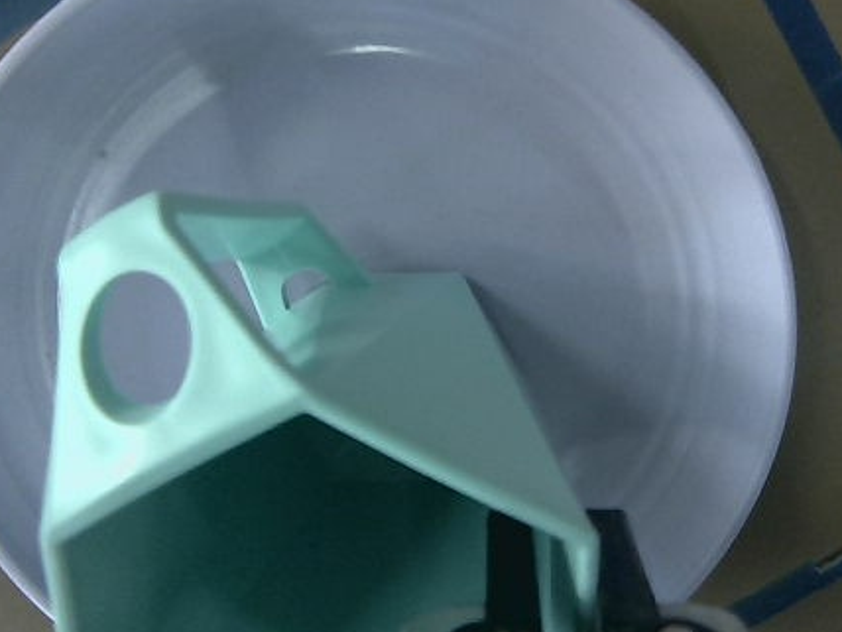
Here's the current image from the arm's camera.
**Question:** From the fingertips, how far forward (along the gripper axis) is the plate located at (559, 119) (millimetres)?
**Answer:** The plate located at (559, 119) is 65 millimetres ahead.

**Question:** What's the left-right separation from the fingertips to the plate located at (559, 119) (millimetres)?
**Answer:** 4 millimetres to the right.

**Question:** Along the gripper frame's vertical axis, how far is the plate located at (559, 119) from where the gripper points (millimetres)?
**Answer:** Move 79 millimetres up.

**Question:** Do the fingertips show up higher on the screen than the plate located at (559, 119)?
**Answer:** No.

